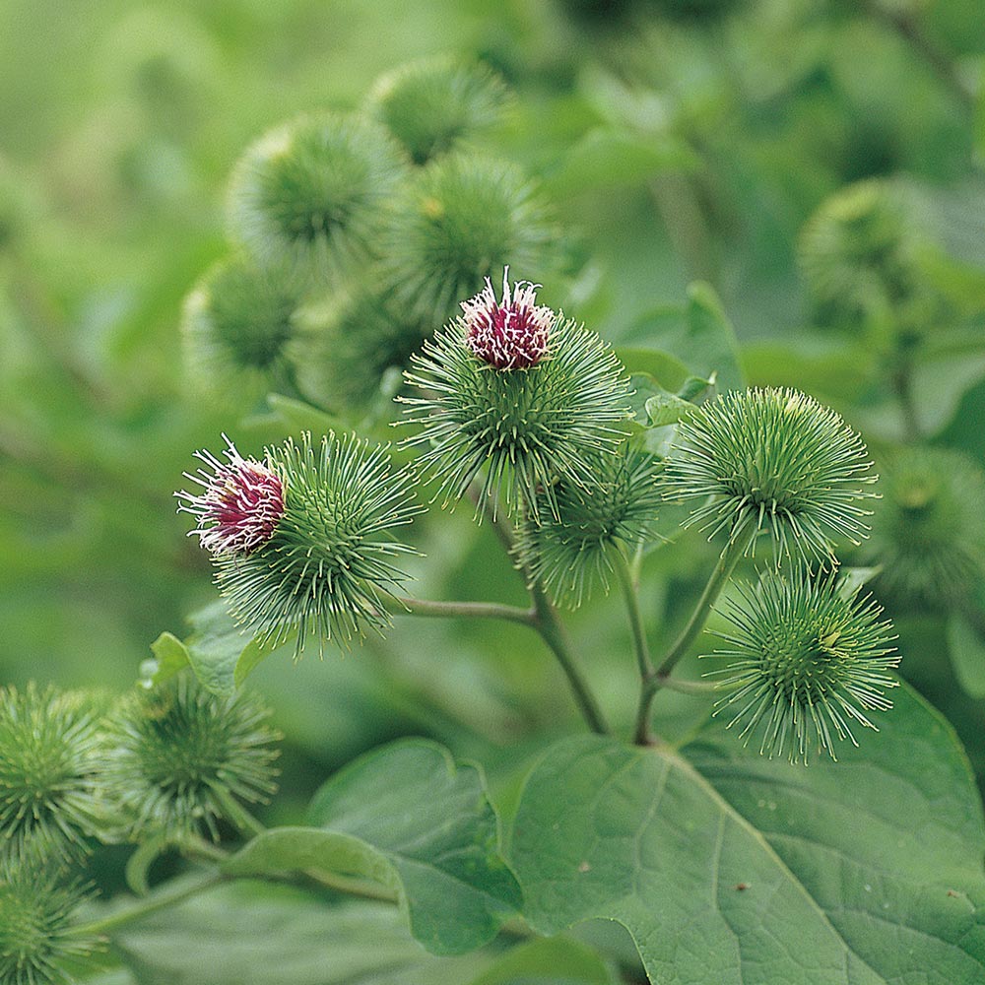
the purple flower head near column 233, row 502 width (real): 0.018 m
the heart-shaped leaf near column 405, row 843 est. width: 0.039 m
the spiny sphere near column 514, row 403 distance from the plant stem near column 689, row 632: 0.054 m
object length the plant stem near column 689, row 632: 0.040 m
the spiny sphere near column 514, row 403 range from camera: 0.278 m
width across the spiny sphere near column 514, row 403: 0.035 m
